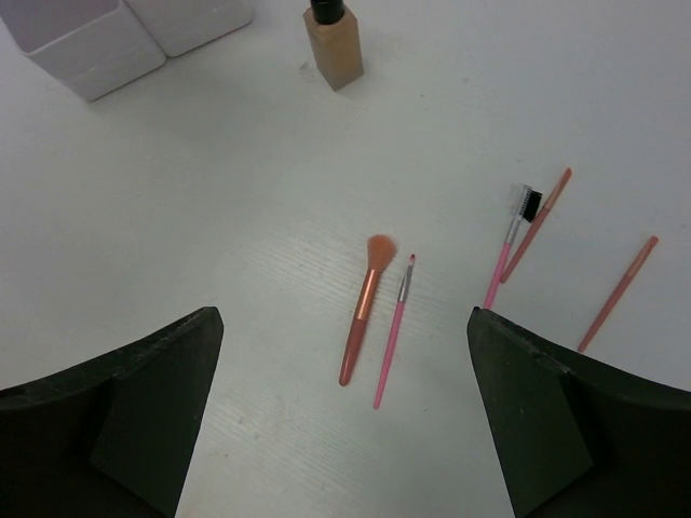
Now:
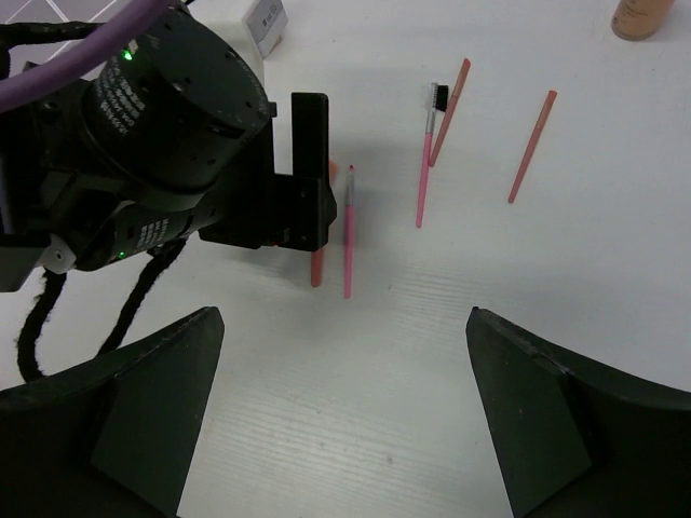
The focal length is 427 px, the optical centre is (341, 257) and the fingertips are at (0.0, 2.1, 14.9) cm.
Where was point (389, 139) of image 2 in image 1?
[461, 239]
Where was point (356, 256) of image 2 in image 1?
[396, 363]
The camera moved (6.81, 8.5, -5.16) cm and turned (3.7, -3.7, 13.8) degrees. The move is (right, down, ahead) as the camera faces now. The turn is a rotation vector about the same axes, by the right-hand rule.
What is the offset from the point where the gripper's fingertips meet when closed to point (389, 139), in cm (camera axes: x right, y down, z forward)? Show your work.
Match in image 1: (461, 239)
Lens distortion: small
Corrected for the turn = (461, 239) rotated by (-3.7, 3.7, -13.8) degrees = (486, 234)
Parallax in x = 486 - 389 = 97 px
Pixels from centre = 486 - 341 = 145 px
Depth = (focal length * move right - pixels from centre * move ahead) / parallax = (427 * 6.81 - 145 * (-5.16)) / 97 = (2907.87 - (-748.2)) / 97 = 3656.07 / 97 = 37.7 cm
Right of the camera = (x - centre x) * depth / focal length = (389 - 341) * 37.7 / 427 = 4.2 cm
Down from the camera = (y - centre y) * depth / focal length = (139 - 257) * 37.7 / 427 = -10.4 cm
From the fingertips = (right, down, depth) - fingertips = (4.2, -10.4, 37.7) - (0.0, 2.1, 14.9) = (4.2, -12.5, 22.8) cm
Would closing now pinch that exact spot? no
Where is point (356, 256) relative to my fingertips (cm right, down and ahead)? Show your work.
Match in image 1: (396, 363)
Lens distortion: small
Corrected for the turn = (396, 363) rotated by (-3.7, 3.7, -13.8) degrees = (453, 374)
Parallax in y = 374 - 256 = 118 px
Pixels from centre = 374 - 257 = 117 px
Depth = (focal length * move down - pixels from centre * move ahead) / parallax = (427 * 8.5 - 117 * (-5.16)) / 118 = (3629.5 - (-603.72)) / 118 = 4233.22 / 118 = 35.9 cm
Right of the camera = (x - centre x) * depth / focal length = (356 - 341) * 35.9 / 427 = 1.3 cm
Down from the camera = (y - centre y) * depth / focal length = (256 - 257) * 35.9 / 427 = -0.1 cm
From the fingertips = (right, down, depth) - fingertips = (1.3, -0.1, 35.9) - (0.0, 2.1, 14.9) = (1.3, -2.2, 21.0) cm
Would closing now pinch that exact spot? no
